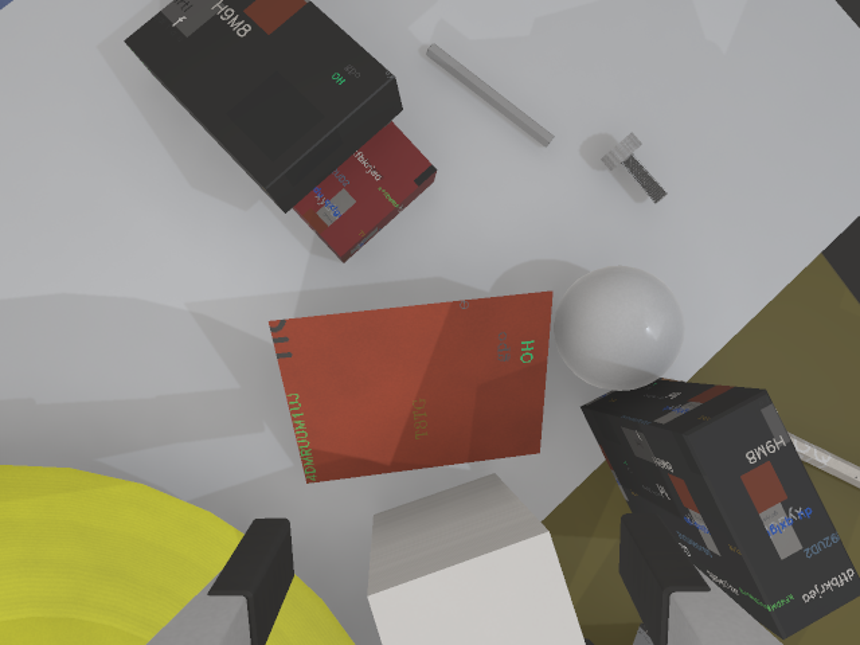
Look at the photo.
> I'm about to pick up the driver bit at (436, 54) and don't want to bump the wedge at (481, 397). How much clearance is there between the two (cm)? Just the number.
6.0
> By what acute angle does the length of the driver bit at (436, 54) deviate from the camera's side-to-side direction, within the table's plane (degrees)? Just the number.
37
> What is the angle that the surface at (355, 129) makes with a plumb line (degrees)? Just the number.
14
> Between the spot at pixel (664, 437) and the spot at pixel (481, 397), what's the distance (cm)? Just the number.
6.3
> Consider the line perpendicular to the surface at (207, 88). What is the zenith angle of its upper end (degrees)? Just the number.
14
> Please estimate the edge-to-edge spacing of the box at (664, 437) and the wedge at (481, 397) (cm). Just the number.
1.7
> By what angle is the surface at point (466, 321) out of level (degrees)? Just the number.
36
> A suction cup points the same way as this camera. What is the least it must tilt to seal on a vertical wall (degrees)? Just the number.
85
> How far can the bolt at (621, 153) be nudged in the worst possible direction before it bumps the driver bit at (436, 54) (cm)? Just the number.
1.9
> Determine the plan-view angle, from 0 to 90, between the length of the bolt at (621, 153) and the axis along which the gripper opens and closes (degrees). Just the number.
50
